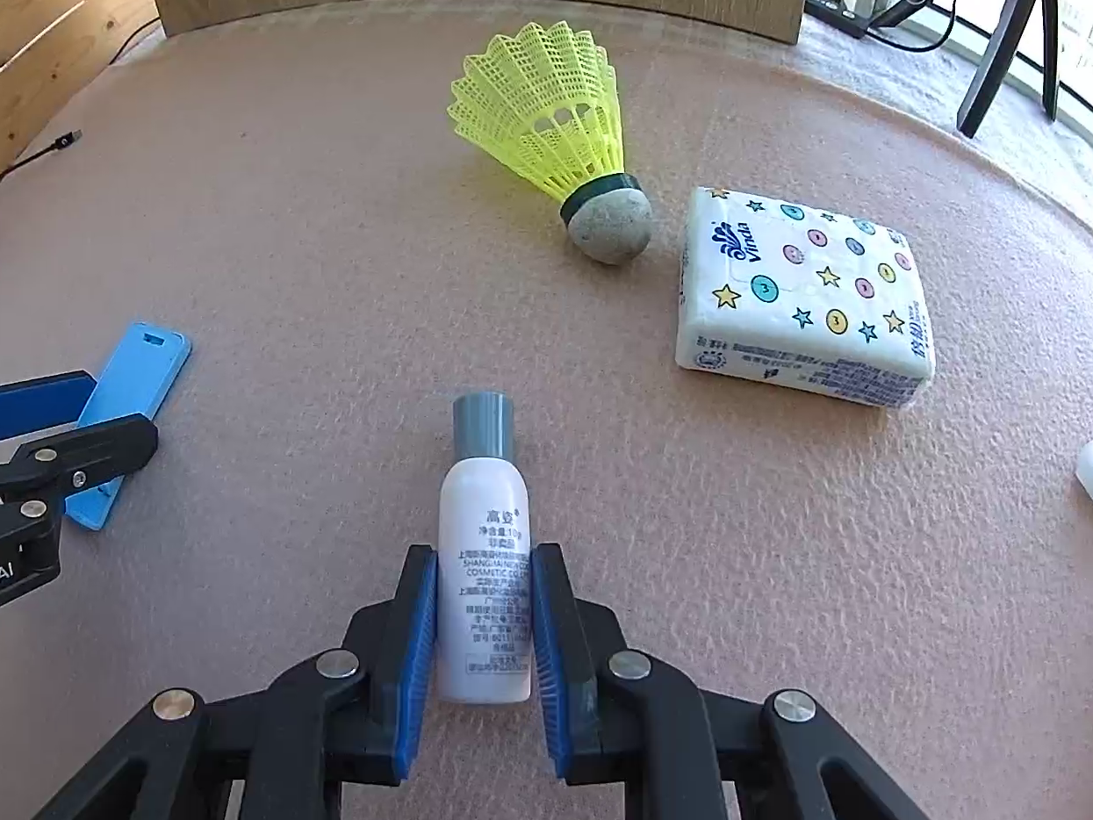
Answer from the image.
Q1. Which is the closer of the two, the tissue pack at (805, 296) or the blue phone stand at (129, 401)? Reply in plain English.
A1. Weighing the tissue pack at (805, 296) against the blue phone stand at (129, 401) for camera distance, the nearer is the tissue pack.

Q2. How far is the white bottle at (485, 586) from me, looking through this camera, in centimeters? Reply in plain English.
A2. Along the camera's viewing axis, the white bottle at (485, 586) is 10.9 centimeters out.

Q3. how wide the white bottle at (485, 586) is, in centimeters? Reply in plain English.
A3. To fit around the white bottle at (485, 586), the fingers should spread 2.1 centimeters.

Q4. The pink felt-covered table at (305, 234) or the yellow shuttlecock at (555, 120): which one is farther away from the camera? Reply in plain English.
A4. As for the pink felt-covered table at (305, 234) and the yellow shuttlecock at (555, 120), the farther away is the pink felt-covered table.

